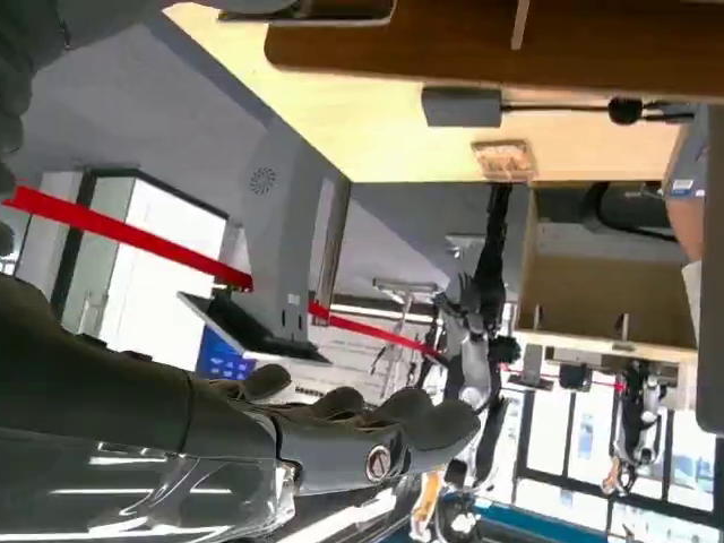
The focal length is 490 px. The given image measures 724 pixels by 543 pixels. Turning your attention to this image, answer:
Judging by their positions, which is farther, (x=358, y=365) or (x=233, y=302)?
(x=358, y=365)

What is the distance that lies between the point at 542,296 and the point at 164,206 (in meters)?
2.59

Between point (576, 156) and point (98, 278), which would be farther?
point (98, 278)

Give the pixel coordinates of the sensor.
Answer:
(462, 109)

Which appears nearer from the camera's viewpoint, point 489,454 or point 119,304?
point 489,454

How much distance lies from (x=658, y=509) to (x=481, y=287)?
6.67m

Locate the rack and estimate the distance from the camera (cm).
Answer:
[544, 44], 18.5 cm

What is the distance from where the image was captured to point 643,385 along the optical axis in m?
3.75

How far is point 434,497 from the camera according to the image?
6.629ft

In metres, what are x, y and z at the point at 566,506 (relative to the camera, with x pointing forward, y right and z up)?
(7.081, 2.941, -3.390)

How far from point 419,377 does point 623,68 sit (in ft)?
23.44

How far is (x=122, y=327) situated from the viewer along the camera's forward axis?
3181 millimetres

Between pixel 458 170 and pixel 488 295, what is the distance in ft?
4.92

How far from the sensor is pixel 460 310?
1950 millimetres

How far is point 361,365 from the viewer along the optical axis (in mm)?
7675

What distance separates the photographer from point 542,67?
183mm

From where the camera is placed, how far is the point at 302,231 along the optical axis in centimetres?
155.1

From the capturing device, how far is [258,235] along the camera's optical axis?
1.48 m

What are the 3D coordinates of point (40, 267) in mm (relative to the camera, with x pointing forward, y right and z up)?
(3432, -2324, 29)
